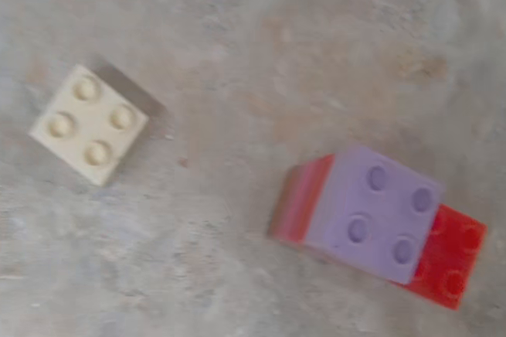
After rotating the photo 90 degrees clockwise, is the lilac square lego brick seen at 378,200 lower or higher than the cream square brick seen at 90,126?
lower

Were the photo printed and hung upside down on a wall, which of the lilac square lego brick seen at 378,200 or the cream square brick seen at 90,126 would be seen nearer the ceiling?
the lilac square lego brick

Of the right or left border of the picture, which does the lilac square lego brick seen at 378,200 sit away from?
left

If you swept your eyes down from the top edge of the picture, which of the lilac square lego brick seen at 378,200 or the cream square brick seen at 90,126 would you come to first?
the cream square brick

